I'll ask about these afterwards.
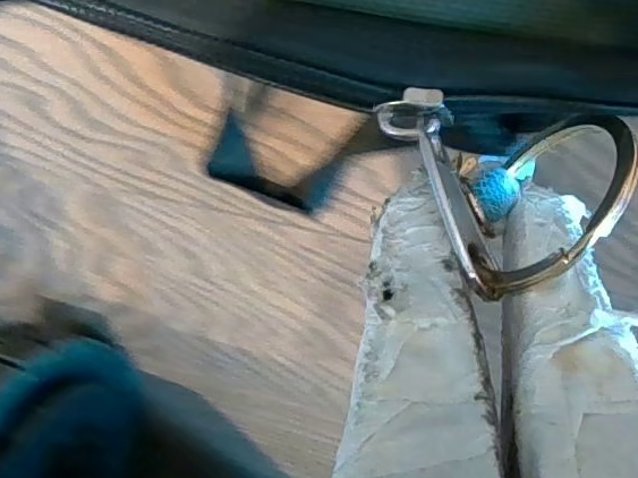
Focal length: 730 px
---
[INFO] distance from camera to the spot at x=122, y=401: 50.7 centimeters.
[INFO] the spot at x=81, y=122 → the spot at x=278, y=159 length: 12.6 centimeters.
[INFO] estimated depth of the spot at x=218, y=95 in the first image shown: 36.0 centimeters.
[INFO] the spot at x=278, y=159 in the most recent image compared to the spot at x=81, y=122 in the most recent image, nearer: The spot at x=278, y=159 in the most recent image.
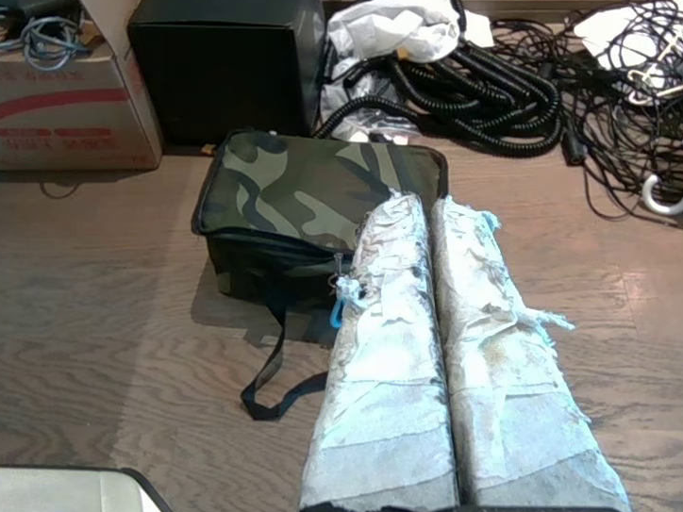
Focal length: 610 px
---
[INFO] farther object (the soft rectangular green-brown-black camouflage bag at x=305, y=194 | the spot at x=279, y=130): The spot at x=279, y=130.
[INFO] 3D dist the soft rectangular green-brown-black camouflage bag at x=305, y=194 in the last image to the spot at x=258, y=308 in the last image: 20.2 centimeters.
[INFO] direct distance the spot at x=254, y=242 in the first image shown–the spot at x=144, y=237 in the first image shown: 7.9 centimeters.
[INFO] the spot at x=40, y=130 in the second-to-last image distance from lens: 43.9 centimeters.
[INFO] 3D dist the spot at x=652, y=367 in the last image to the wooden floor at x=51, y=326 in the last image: 84.6 centimeters.
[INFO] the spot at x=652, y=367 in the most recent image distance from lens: 80.0 centimeters.
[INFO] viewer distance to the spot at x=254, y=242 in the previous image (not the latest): 40.1 centimeters.
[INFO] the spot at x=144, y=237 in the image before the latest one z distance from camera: 44.4 centimeters.
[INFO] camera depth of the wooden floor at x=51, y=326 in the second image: 90.4 centimeters.
